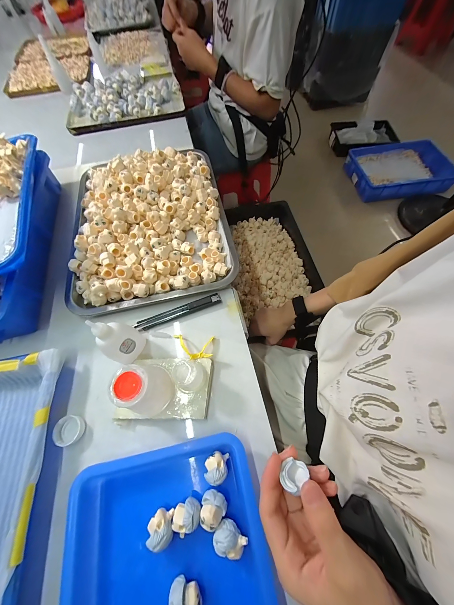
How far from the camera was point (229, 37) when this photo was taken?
23.99 inches

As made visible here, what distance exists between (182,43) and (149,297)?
789mm

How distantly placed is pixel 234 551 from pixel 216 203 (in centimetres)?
43.7

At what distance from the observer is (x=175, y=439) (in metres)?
0.244

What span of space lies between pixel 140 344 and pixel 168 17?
2.982ft

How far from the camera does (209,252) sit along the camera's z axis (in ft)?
1.128

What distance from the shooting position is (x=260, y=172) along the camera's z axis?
3.088 ft

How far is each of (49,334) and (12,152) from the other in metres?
0.297

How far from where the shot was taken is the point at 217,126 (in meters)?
0.795

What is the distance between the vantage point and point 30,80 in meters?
0.640

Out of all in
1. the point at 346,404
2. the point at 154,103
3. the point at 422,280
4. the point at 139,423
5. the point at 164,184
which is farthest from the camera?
the point at 154,103

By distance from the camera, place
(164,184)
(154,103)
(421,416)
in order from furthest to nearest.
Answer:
(154,103) > (164,184) > (421,416)

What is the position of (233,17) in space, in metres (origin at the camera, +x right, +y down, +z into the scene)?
(0.015, -0.736, 0.566)

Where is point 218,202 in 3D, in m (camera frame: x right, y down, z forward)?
(-0.016, -0.178, 0.387)

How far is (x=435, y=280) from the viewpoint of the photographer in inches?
7.18

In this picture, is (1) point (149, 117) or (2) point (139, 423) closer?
(2) point (139, 423)

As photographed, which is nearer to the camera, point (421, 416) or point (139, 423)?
point (421, 416)

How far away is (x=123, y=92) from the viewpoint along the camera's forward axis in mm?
588

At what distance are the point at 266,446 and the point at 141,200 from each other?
15.85 inches

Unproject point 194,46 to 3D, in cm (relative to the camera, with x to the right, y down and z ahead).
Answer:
(-9.3, -72.6, 62.3)

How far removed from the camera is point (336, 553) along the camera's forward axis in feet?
0.463

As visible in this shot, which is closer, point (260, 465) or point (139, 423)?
point (260, 465)

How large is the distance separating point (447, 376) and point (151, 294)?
1.052 feet
